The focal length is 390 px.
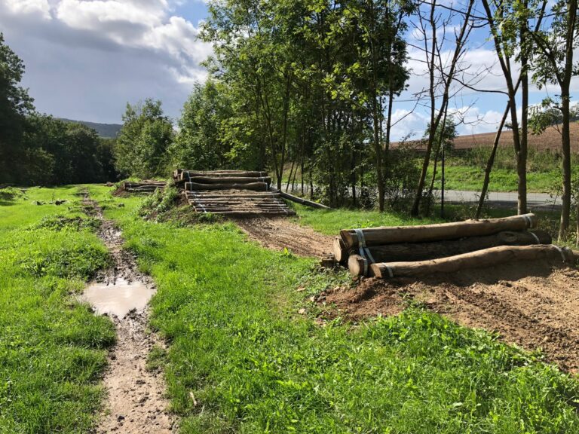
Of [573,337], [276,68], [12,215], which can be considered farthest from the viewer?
[276,68]

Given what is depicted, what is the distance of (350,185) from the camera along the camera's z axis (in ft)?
52.5

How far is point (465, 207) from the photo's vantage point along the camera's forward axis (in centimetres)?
1402

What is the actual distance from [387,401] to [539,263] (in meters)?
3.85

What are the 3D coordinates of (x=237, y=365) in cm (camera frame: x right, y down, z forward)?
(-49, 142, 369)

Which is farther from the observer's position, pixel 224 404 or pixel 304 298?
pixel 304 298

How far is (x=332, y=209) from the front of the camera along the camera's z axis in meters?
14.4

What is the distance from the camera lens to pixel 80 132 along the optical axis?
67625 mm

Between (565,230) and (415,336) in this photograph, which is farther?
(565,230)

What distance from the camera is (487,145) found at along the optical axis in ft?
95.3

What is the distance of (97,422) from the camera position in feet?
10.3

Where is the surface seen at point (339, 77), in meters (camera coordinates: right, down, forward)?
(1.78, -4.94, 13.77)

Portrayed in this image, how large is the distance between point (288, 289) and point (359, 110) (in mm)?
11095

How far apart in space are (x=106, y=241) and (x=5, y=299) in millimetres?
4933

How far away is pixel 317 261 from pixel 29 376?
15.0 feet

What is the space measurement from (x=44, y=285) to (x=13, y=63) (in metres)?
45.6

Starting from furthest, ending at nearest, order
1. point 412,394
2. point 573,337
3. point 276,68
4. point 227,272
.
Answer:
point 276,68 → point 227,272 → point 573,337 → point 412,394

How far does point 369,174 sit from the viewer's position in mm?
14156

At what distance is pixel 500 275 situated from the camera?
5227 mm

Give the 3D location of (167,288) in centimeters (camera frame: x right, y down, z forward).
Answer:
(-187, 109, 595)

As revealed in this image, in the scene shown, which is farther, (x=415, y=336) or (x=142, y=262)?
(x=142, y=262)

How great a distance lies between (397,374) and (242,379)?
136 centimetres

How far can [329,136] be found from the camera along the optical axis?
15648mm
